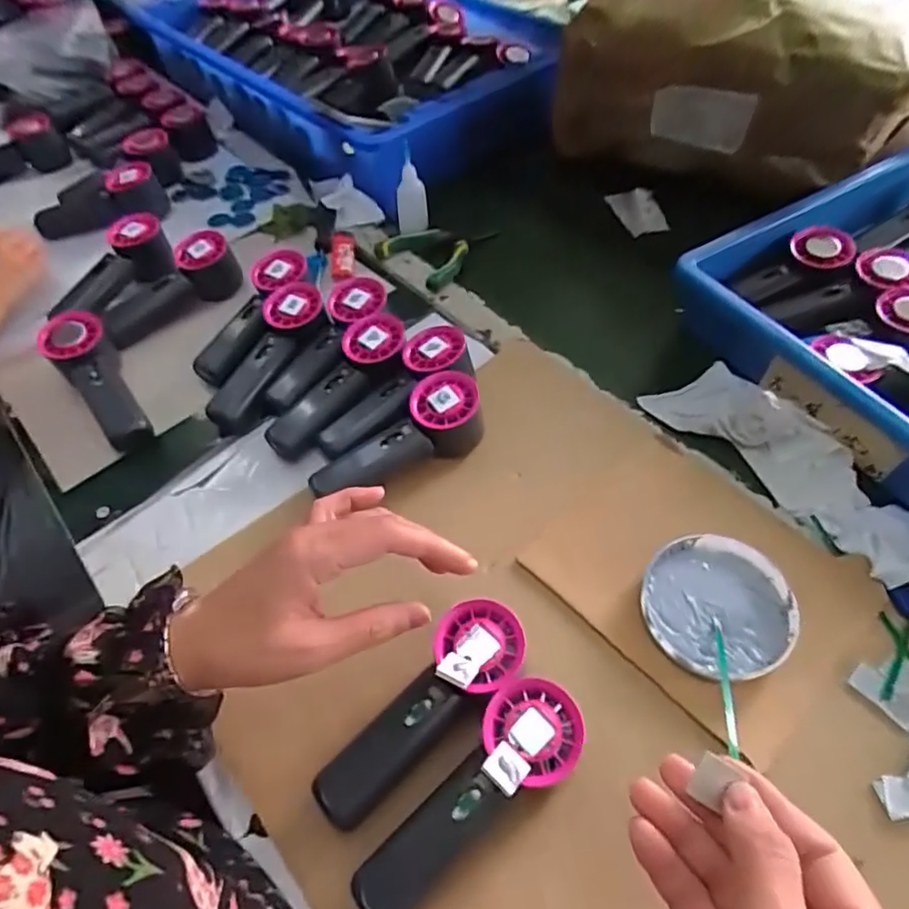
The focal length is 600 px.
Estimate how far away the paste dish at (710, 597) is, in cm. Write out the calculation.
Edge pixels: (640, 611), (799, 612)
Physical size: about 11.2 cm
Size in pixels = sqrt((799 - 640)^2 + (612 - 611)^2) = 159 px
Distance from the camera = focal length * physical size / size in pixels = 600 * 11.2 / 159 = 42.3 cm
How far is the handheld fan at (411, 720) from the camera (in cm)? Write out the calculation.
Edge pixels: (315, 800), (513, 611)
Physical size: about 16.9 cm
Size in pixels = sqrt((513 - 315)^2 + (800 - 611)^2) = 274 px
Distance from the camera = focal length * physical size / size in pixels = 600 * 16.9 / 274 = 37.0 cm
